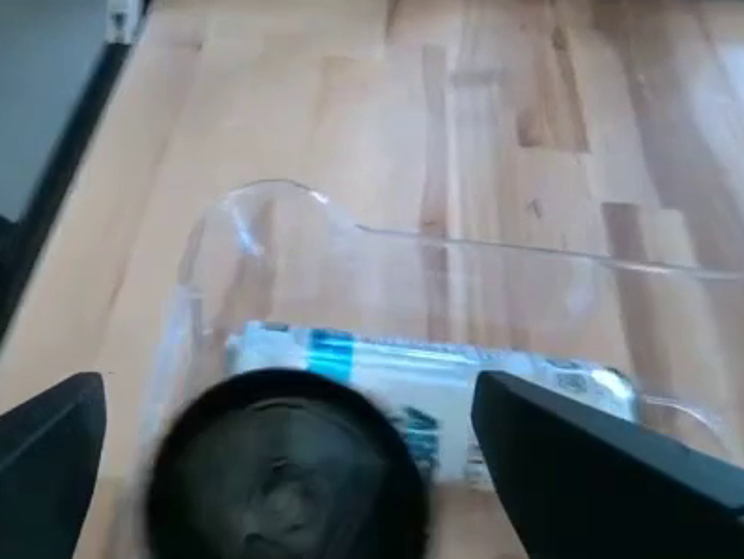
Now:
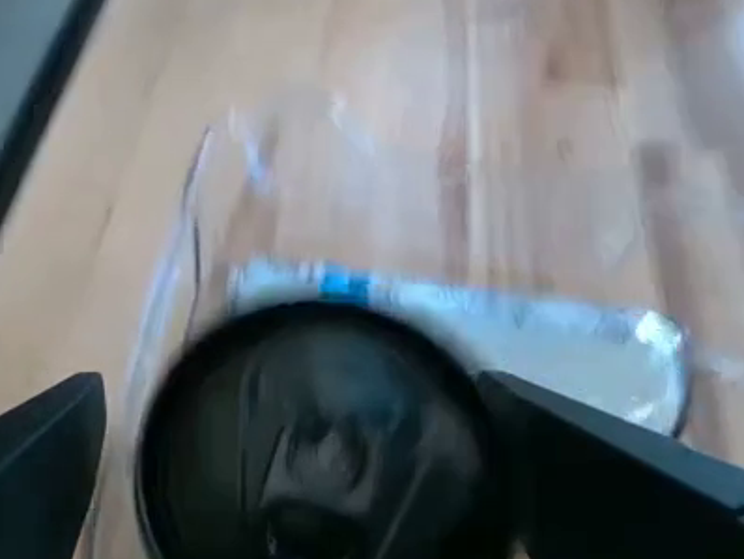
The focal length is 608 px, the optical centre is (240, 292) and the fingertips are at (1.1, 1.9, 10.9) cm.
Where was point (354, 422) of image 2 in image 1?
[310, 476]
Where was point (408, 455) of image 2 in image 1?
[350, 503]
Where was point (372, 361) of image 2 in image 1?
[328, 427]
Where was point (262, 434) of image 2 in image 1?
[241, 484]
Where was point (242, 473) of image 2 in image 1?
[224, 515]
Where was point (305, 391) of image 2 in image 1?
[274, 450]
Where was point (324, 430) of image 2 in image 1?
[284, 483]
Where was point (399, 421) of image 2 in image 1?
[345, 476]
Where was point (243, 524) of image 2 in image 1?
[223, 555]
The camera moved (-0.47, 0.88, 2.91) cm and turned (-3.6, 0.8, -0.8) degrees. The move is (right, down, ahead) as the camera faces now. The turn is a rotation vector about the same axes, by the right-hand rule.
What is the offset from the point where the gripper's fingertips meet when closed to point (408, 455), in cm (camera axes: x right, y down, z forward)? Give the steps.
Match in image 1: (350, 503)
Lens distortion: small
Without the rotation = (350, 503) rotated by (3.6, -0.8, 0.8) degrees = (337, 462)
Parallax in x = 337 − 408 = -71 px
Pixels from centre = 337 − 240 = 97 px
Depth = (focal length × move right − pixels from centre × move ahead) / parallax = (608 × (-0.47) − 97 × 2.91) / (-71) = (-285.76 − 282.27) / (-71) = -568.03 / (-71) = 8.0 cm
Right of the camera = (x − centre x) × depth / focal length = (408 − 240) × 8.0 / 608 = 2.2 cm
Down from the camera = (y − centre y) × depth / focal length = (455 − 292) × 8.0 / 608 = 2.1 cm
From the fingertips = (right, down, depth) − fingertips = (2.2, 2.1, 8.0) − (1.1, 1.9, 10.9) = (1.1, 0.2, -2.9) cm
Between the fingers? maybe
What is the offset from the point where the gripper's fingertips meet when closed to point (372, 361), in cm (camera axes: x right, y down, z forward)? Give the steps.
Match in image 1: (328, 427)
Lens distortion: small
Without the rotation = (328, 427) rotated by (3.6, -0.8, 0.8) degrees = (317, 388)
Parallax in x = 317 − 372 = -55 px
Pixels from centre = 317 − 240 = 77 px
Depth = (focal length × move right − pixels from centre × move ahead) / parallax = (608 × (-0.47) − 77 × 2.91) / (-55) = (-285.76 − 224.07) / (-55) = -509.83 / (-55) = 9.3 cm
Right of the camera = (x − centre x) × depth / focal length = (372 − 240) × 9.3 / 608 = 2.0 cm
Down from the camera = (y − centre y) × depth / focal length = (361 − 292) × 9.3 / 608 = 1.1 cm
From the fingertips = (right, down, depth) − fingertips = (2.0, 1.1, 9.3) − (1.1, 1.9, 10.9) = (0.9, -0.8, -1.6) cm
Between the fingers? maybe
